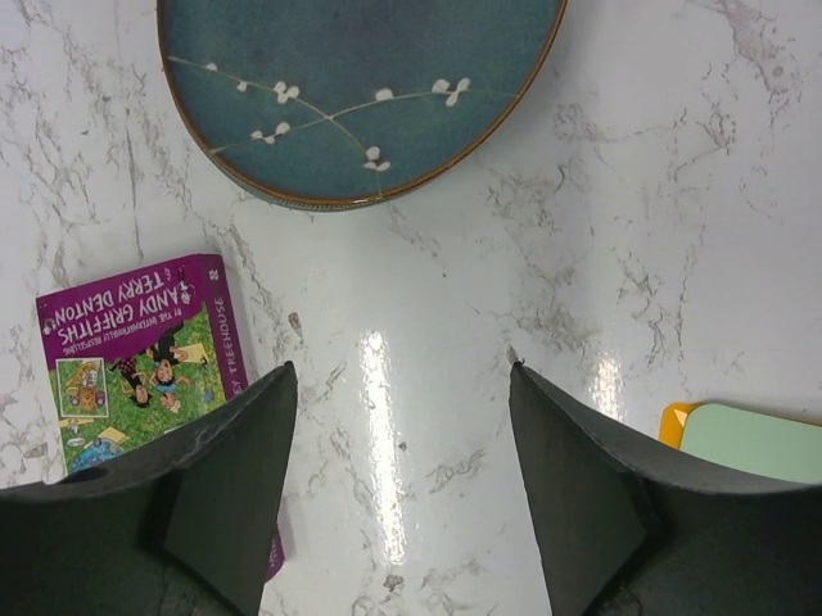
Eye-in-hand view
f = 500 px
Q1. If grasping right here misses the purple book, should the retry be further to the right or left in the camera view?
A1. left

Q2. If the image centre were the origin and the x-axis pointed right, would the purple book's x value be positive or negative?
A2. negative

